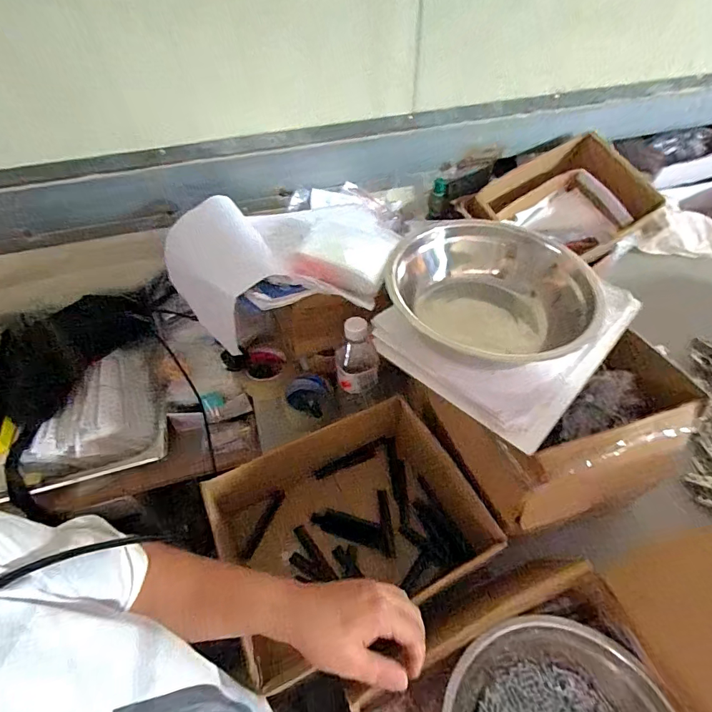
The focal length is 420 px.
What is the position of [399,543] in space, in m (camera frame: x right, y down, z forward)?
(0.063, 0.273, 0.608)

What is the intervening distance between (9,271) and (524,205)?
98.6 cm

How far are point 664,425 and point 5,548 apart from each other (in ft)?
2.007

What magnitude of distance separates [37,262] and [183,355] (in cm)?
30.3

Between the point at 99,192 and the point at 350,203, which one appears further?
the point at 350,203

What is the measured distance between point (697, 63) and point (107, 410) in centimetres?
132.8

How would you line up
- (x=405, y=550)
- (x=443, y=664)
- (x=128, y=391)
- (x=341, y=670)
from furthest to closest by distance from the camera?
(x=128, y=391) > (x=405, y=550) > (x=443, y=664) > (x=341, y=670)

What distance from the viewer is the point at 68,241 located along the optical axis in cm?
74.8

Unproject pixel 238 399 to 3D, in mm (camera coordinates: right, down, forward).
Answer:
(-222, 82, 793)

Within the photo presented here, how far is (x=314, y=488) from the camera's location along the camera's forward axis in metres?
0.663

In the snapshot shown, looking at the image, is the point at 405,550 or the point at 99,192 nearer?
the point at 405,550

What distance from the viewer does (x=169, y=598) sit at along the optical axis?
1.217 ft

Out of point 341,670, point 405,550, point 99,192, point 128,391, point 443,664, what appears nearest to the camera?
point 341,670

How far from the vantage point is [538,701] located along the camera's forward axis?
1.558ft

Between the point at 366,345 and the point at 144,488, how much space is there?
0.489 m

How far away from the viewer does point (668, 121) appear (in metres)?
0.915

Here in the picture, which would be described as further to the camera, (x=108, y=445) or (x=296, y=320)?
(x=108, y=445)

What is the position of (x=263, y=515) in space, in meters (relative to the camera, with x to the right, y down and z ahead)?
(-0.141, 0.243, 0.638)

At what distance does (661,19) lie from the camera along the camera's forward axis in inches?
29.66

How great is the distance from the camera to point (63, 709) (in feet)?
0.701

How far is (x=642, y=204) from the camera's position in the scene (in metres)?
0.767

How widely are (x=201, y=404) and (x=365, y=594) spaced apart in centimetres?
52.9

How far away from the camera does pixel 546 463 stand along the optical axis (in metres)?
0.439
